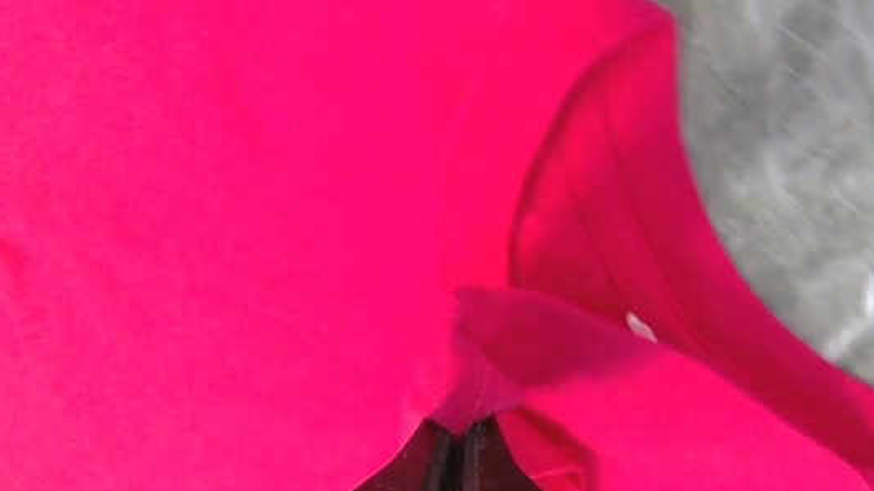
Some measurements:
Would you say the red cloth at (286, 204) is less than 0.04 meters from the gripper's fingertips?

no

